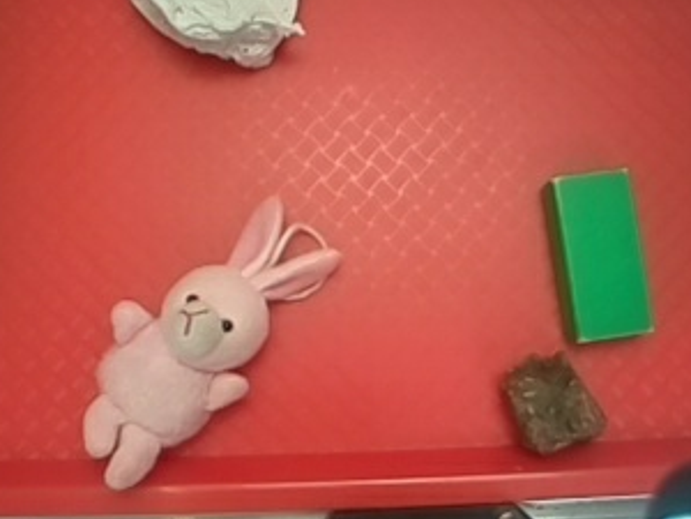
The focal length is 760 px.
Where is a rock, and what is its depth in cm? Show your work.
Location: (551, 402)
Edge pixels: (532, 355), (569, 447)
Size in pixels = sqrt((569 - 532)**2 + (447 - 355)**2) = 99 px
Physical size ~ 3.6 cm
Depth = focal length * physical size / size in pixels = 760 * 3.6 / 99 = 27.6 cm
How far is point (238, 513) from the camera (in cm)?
27.4
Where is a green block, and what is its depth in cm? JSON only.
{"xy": [597, 257], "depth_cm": 27.8}
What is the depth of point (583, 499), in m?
0.28
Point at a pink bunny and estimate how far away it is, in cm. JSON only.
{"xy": [196, 342], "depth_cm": 25.6}
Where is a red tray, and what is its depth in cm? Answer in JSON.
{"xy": [365, 476], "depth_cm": 27.4}
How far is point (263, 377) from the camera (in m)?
0.29
